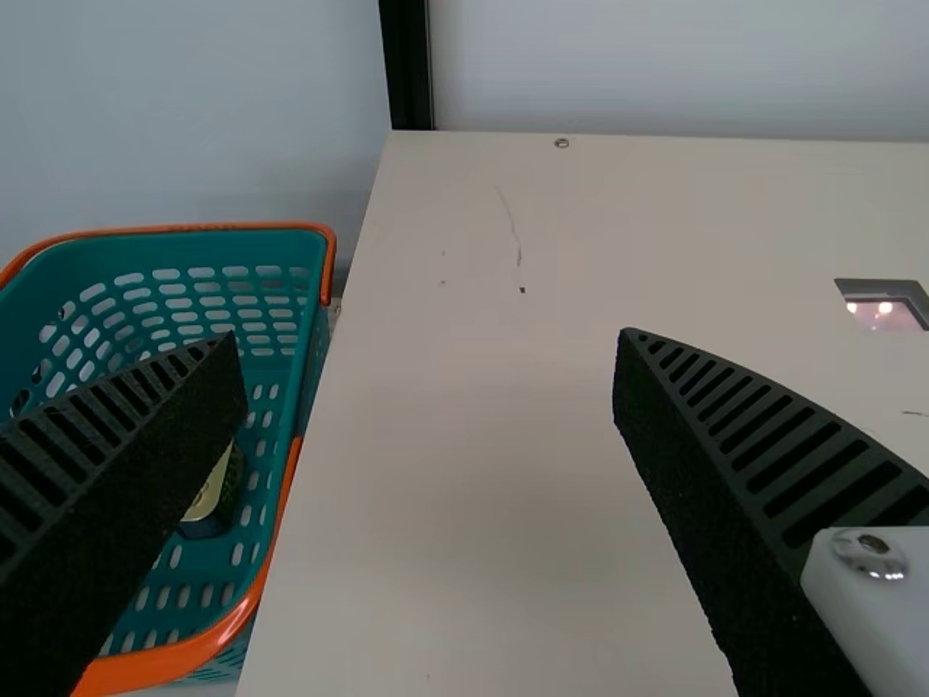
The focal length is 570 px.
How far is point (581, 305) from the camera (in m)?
0.401
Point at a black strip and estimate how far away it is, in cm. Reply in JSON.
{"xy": [404, 61], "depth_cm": 50.8}
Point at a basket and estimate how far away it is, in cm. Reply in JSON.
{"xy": [92, 301], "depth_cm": 53.3}
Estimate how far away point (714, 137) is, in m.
0.581
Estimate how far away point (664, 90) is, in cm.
55.3
